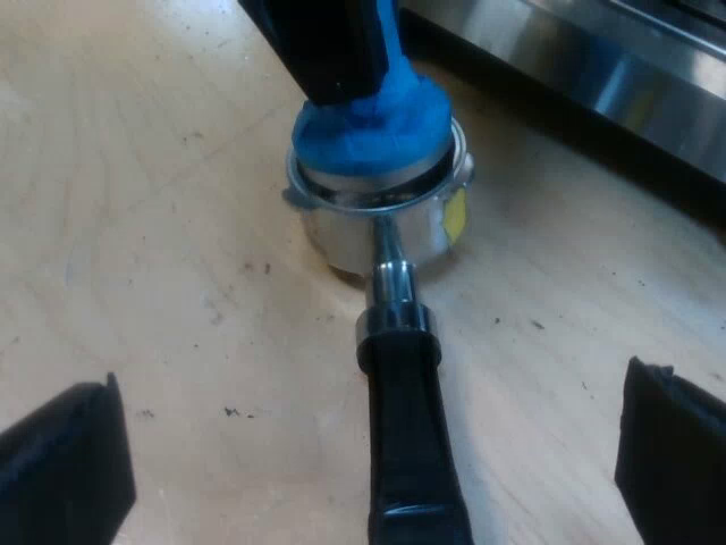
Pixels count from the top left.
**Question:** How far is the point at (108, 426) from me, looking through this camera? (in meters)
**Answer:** I'd say 0.096 meters.

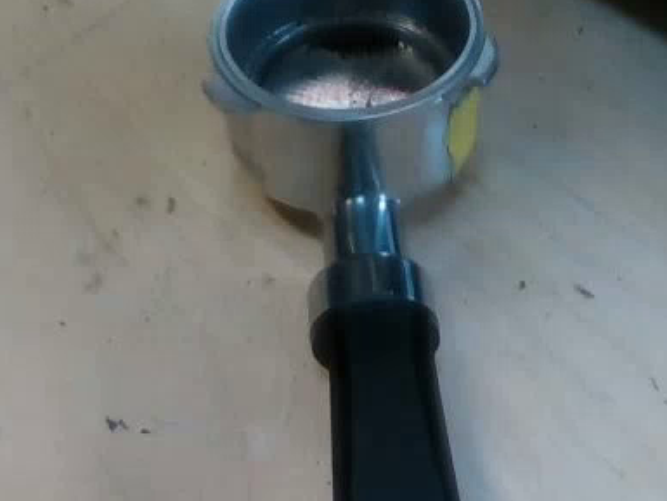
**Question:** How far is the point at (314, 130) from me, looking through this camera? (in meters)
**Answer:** I'd say 0.213 meters.

